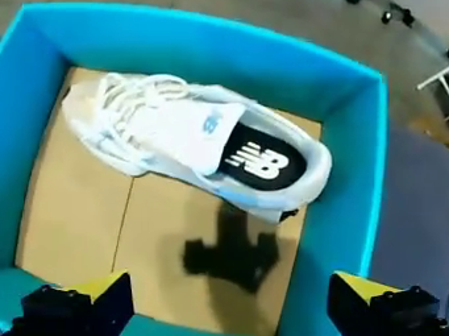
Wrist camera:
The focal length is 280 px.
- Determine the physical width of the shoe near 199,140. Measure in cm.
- approximately 8.2 cm
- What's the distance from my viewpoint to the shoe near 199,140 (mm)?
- approximately 209 mm
